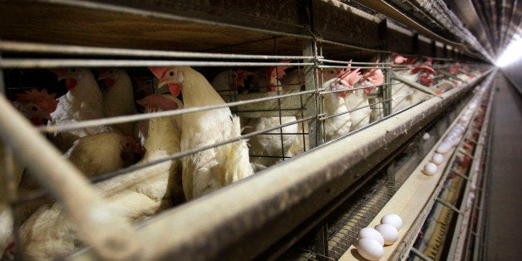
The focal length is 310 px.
Input: In terms of distance from the camera, does the vertical metal bar at <312, 86> exceed the point at <123, 105>?
Output: No
Input: how far away is the point at <156, 189> from the camera in this shot
(in cm)
Output: That's 117.4 centimeters.
Input: Let me know the depth of the point at <252, 109>. (in cm)
Output: Its depth is about 153.1 centimeters.
Input: Report the depth value at the point at <89, 224>. (in cm)
Output: Maybe 39.7 centimeters.
